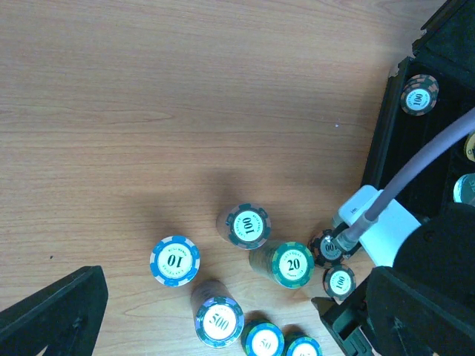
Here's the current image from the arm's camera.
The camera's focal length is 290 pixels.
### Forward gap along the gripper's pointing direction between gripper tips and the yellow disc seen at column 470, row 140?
29.0 cm.

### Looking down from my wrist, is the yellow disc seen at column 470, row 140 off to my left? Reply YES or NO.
NO.

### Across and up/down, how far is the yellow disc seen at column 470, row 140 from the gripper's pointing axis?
30.5 cm to the right, then 3.9 cm down.

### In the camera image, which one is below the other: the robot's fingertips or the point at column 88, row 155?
The robot's fingertips.

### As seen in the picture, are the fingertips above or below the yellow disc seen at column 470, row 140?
Below.

